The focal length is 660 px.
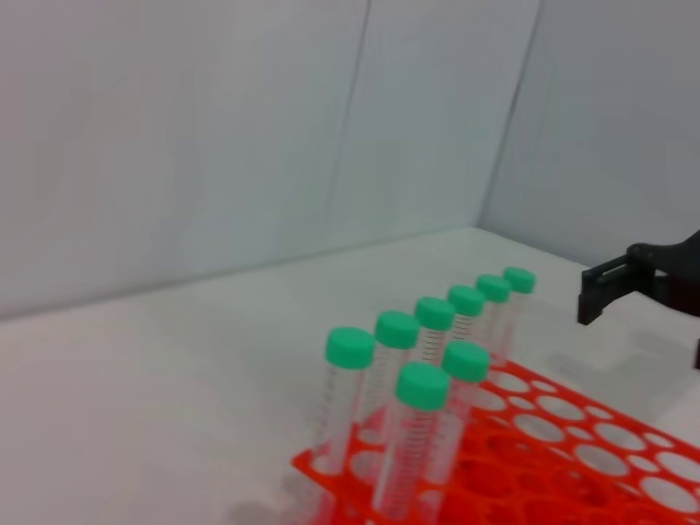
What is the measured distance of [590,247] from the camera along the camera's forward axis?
941 mm

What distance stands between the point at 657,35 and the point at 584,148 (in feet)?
0.534

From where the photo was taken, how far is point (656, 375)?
24.48 inches

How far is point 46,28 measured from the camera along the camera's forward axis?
1.423 ft

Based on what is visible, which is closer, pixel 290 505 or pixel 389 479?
pixel 389 479

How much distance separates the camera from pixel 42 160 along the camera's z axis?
463 mm

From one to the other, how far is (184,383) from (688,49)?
74.4 cm

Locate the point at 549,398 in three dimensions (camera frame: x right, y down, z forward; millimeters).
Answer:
(137, 88, 443)

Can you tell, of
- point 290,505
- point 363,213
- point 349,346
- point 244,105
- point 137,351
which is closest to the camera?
point 349,346

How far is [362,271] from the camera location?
0.724m

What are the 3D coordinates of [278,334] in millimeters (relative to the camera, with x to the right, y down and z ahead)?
(-52, 56, 543)

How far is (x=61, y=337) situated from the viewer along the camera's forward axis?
0.471 m

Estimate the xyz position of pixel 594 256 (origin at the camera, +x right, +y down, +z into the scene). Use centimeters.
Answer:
(35.3, -1.2, 94.0)

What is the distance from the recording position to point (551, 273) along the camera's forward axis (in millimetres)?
864

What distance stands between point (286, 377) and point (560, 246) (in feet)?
2.003

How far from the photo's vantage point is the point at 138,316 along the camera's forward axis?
1.715 feet

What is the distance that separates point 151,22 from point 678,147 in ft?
2.220

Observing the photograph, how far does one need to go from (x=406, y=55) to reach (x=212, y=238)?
0.997ft

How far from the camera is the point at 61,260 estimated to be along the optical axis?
0.504 meters

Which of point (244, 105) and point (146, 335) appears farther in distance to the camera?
point (244, 105)

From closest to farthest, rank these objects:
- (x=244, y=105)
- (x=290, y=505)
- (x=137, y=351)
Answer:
(x=290, y=505), (x=137, y=351), (x=244, y=105)

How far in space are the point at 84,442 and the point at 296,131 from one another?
36.9 centimetres
